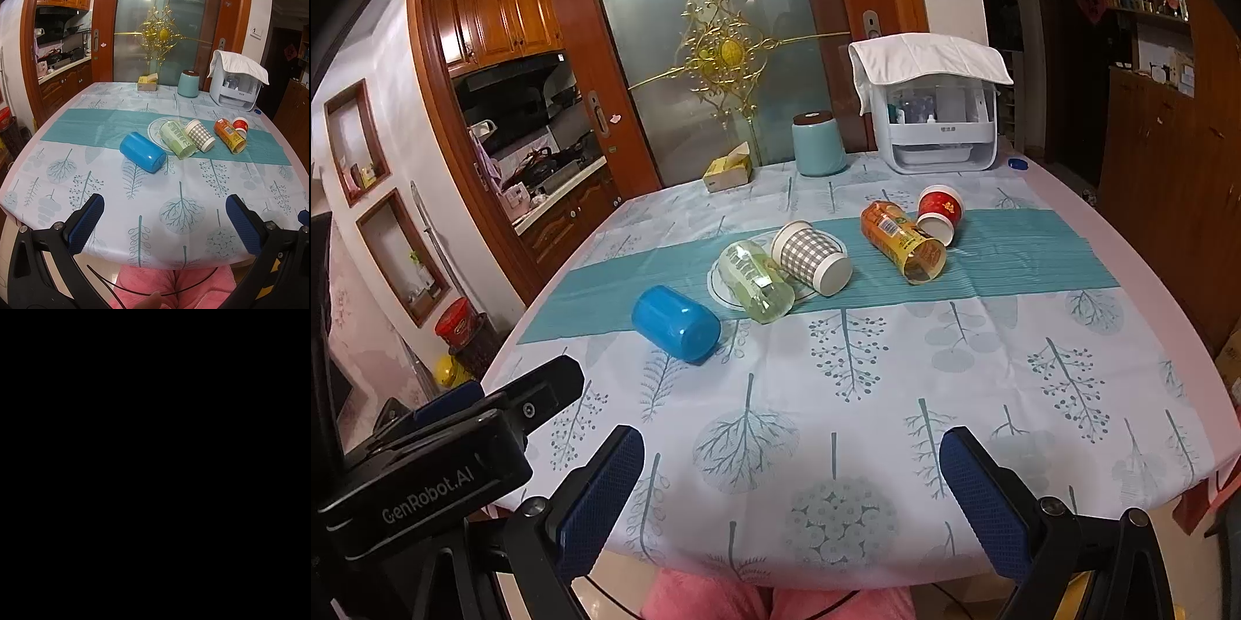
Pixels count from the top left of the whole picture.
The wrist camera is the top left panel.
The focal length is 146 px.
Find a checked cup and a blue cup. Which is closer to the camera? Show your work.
Checked cup: at (199, 138), depth ≈ 51.0 cm
Blue cup: at (142, 152), depth ≈ 41.5 cm
Comparison: 41.5 < 51.0
Closer to the camera: blue cup
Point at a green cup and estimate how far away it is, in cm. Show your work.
Pixel: (177, 139)
Opposite edges: (163, 123), (190, 156)
Apparent size = √((190 − 163)² + (156 − 123)²) = 43 px
Physical size ≈ 14.8 cm
Depth = focal length × physical size ÷ apparent size = 146 × 14.8 ÷ 43 = 50.3 cm
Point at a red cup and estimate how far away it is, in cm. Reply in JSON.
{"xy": [239, 124], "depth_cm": 60.8}
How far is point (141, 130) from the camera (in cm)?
59.1
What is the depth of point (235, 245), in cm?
29.0
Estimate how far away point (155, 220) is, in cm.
33.6
